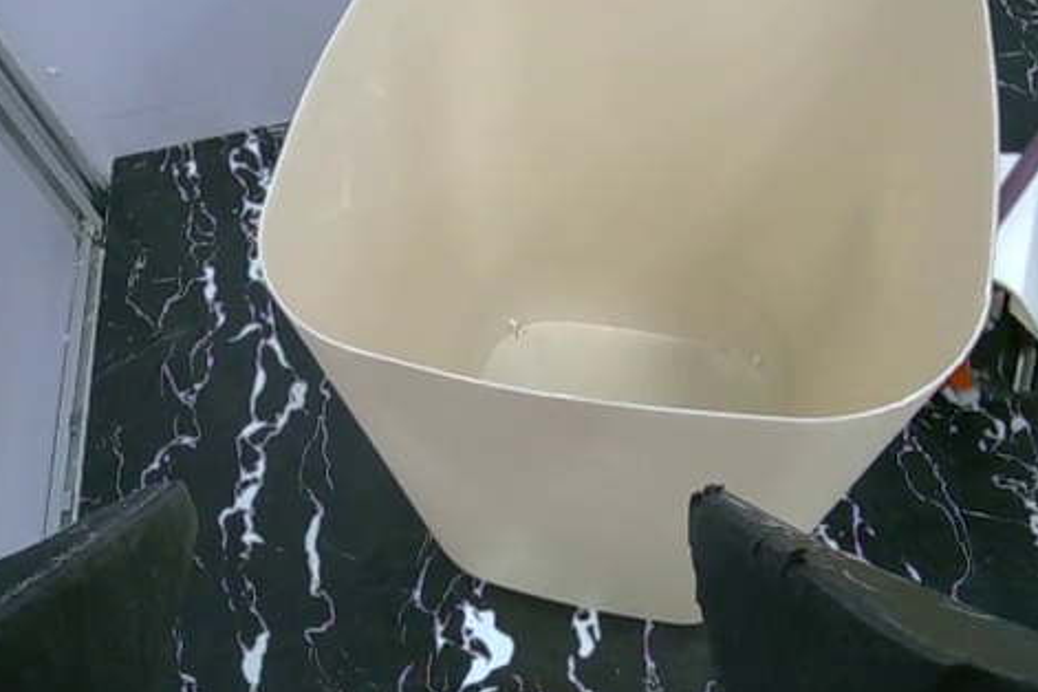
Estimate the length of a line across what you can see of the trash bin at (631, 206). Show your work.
True span ≈ 19.7 cm
Edge pixels: (261, 232), (989, 275)
Span in the image = √((989 - 261)² + (275 - 232)²) = 729 px
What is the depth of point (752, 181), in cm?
38.4
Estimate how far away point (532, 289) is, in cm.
49.0
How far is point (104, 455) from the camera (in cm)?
54.2
